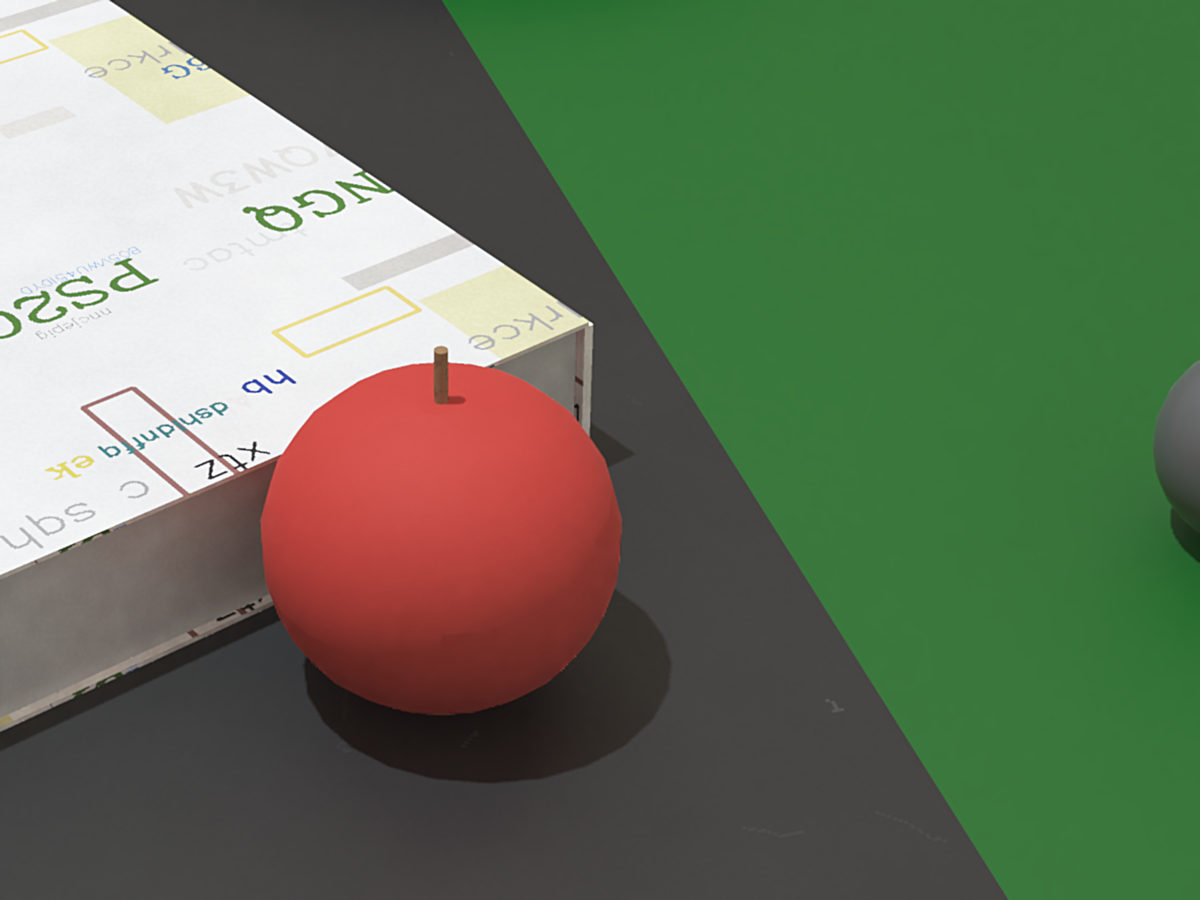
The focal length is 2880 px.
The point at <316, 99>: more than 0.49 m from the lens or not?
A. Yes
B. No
A. Yes
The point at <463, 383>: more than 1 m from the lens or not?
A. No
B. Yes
A. No
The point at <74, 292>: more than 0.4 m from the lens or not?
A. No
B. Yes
B. Yes
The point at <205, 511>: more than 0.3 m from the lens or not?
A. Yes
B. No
A. Yes
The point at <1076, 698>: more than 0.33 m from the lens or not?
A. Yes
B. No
A. Yes
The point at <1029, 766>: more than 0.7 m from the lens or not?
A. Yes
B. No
B. No
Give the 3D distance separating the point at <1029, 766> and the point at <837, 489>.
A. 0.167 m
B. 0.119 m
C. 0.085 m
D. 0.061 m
C. 0.085 m
